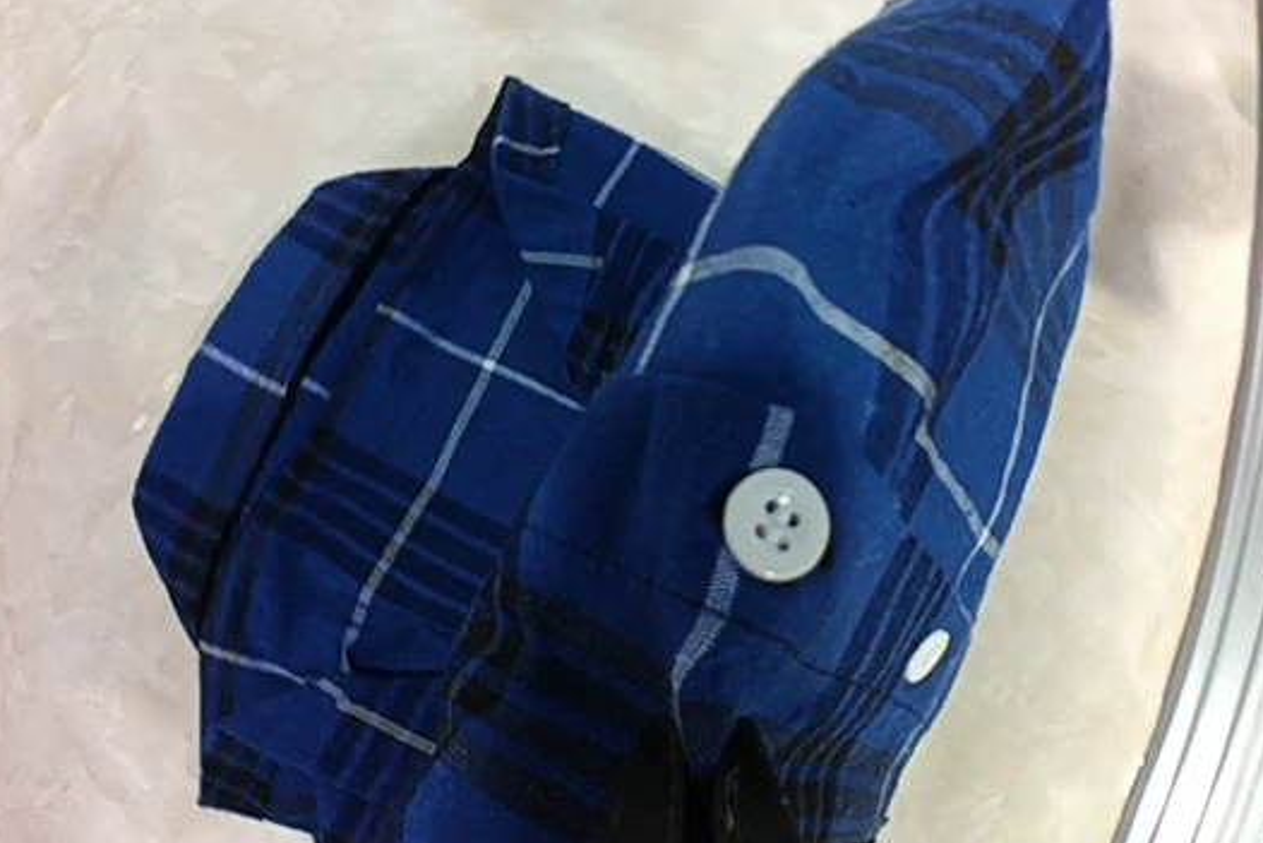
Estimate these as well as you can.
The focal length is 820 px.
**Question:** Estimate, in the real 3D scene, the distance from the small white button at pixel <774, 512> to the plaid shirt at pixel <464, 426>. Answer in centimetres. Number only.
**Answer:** 17

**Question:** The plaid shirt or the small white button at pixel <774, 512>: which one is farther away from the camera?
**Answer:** plaid shirt

